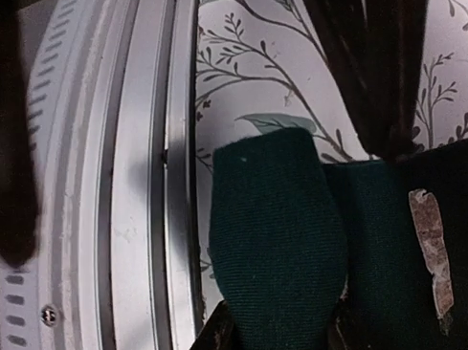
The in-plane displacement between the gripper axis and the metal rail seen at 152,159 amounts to 5.7 cm to the left and 2.3 cm up.
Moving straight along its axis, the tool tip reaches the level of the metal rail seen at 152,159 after 6.1 cm.
